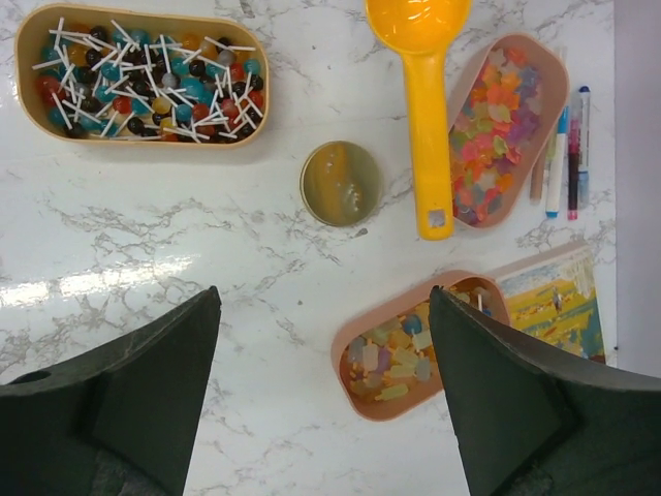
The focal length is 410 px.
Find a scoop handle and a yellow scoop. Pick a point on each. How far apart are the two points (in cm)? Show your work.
Scoop handle: at (423, 69), depth ~ 22.7 cm
Yellow scoop: at (416, 28), depth ~ 23.0 cm
Difference across the image ~ 2.6 cm
Depth difference = 23.0 - 22.7 = 0.3 cm
Total distance = sqrt(difference across the image**2 + depth difference**2) = sqrt(2.6**2 + 0.3**2) = 2.6 cm
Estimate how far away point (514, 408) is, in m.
0.082
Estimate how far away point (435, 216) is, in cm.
25.2
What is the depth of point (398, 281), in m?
0.435
